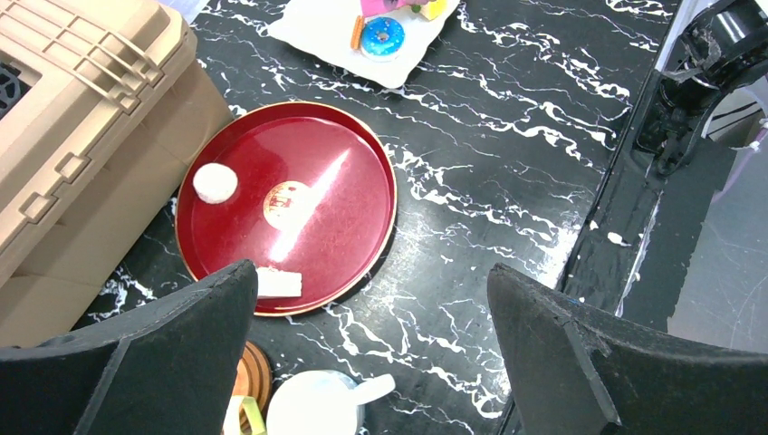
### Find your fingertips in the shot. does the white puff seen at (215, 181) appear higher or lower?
higher

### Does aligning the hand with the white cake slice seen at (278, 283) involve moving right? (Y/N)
N

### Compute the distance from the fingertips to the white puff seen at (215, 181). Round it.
18 inches

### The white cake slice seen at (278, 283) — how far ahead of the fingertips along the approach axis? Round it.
7 inches

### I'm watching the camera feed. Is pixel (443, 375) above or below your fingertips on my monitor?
below

